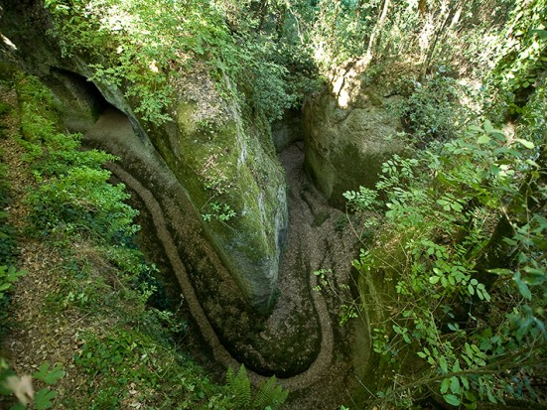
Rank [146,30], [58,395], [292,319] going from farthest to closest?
[292,319] > [146,30] > [58,395]

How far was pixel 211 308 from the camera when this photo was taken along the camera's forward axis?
388 inches

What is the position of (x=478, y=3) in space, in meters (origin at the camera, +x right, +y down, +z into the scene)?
(8.95, -8.79, 12.74)

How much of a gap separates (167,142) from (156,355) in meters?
5.47

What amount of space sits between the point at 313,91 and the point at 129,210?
10.1 meters

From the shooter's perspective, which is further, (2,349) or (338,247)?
(338,247)

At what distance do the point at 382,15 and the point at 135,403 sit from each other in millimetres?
14013

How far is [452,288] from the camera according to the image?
343 centimetres

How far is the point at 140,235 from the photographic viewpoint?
10.8m

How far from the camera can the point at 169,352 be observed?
5.52 meters

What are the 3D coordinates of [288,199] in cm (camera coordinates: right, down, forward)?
(72, -29, 1398)

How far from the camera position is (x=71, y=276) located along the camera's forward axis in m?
5.62

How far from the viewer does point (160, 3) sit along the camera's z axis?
6.35m

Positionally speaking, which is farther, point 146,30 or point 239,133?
point 239,133

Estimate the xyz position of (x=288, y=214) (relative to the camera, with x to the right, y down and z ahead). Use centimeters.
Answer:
(66, 44, 1287)

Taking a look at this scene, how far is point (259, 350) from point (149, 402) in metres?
5.18

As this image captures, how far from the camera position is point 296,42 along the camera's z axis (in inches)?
556

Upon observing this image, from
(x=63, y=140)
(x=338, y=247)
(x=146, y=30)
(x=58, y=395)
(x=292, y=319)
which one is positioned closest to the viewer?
(x=58, y=395)

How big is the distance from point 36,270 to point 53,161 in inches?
120

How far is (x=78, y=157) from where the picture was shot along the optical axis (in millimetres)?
7407

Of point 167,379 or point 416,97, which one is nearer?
point 167,379

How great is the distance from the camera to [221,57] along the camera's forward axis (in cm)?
786

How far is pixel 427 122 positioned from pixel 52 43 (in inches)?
557
